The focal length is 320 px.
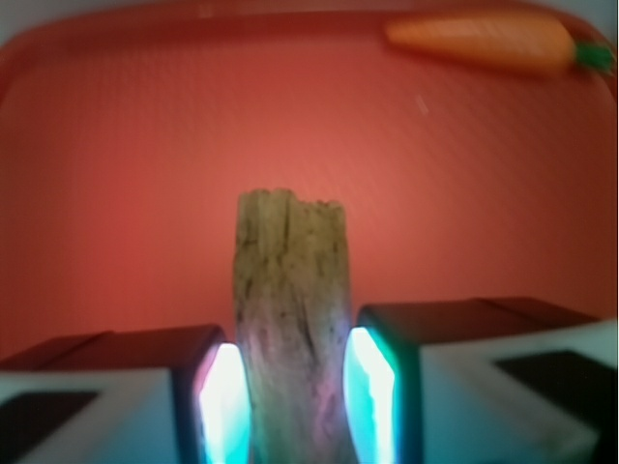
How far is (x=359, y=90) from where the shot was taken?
0.536 feet

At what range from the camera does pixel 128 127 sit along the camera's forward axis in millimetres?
169

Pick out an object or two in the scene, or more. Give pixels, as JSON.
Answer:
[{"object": "chip", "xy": [289, 319]}]

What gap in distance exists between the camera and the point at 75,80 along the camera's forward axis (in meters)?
0.171

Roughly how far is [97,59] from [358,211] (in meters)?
0.169

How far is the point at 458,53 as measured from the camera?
156 millimetres

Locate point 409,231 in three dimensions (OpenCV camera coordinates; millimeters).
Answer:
(60, -3, 164)

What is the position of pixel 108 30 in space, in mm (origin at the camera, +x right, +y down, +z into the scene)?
(-102, -114, 164)

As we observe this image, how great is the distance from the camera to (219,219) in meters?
0.168

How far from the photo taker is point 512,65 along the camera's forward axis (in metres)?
0.155

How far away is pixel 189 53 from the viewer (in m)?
0.167

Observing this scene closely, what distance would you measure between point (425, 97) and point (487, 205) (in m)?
0.065

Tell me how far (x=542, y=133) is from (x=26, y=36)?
0.987 ft

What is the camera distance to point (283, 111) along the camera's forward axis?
16.6cm

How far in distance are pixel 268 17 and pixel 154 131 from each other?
0.086 metres
